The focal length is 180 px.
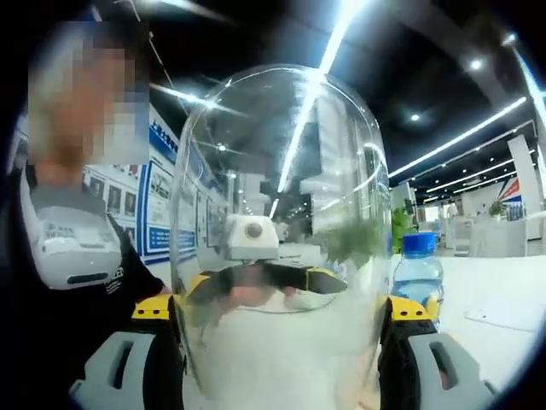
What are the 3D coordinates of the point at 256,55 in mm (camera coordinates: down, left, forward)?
(-1803, 281, 1521)

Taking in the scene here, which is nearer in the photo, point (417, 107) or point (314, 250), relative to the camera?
point (314, 250)

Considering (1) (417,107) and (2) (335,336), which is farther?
(1) (417,107)

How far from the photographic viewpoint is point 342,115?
0.08 metres

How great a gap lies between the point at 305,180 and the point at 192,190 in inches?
2.12

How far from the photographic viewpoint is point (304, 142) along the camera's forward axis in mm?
79

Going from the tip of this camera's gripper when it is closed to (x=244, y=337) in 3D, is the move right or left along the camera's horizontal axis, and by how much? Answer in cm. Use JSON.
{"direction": "left", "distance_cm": 2.6}

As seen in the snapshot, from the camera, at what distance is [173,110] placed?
203.1 cm

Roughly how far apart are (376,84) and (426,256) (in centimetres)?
276.8

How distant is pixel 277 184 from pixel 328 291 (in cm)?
5.1

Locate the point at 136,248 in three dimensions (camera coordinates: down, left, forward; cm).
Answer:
(39.0, 145.5, 137.7)

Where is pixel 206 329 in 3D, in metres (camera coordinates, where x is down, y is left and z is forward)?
(0.055, 0.034, 0.065)

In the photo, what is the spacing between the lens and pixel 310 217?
75mm

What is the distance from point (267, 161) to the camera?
0.08 m

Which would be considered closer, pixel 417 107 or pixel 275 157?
pixel 275 157

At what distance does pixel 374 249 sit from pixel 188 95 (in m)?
2.33

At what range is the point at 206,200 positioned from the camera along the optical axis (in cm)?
7.8

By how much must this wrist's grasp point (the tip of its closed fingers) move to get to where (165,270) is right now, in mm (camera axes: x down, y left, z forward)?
(735, 1504, 1792)

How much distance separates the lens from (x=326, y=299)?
0.07 metres

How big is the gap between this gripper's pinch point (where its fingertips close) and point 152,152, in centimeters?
235.1

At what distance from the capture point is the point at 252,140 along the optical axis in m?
0.08

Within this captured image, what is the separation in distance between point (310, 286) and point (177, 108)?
289.9 centimetres

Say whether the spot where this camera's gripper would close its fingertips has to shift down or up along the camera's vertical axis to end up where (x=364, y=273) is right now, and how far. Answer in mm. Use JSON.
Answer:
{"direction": "up", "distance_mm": 25}

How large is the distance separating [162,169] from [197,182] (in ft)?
8.26

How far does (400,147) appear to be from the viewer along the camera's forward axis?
3061mm
